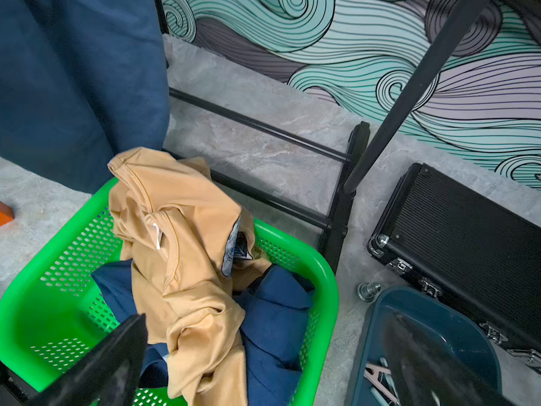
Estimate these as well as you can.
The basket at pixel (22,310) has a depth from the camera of 11.6in.
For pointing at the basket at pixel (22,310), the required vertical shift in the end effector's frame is down.
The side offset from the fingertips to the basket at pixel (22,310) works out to 11.5in left.
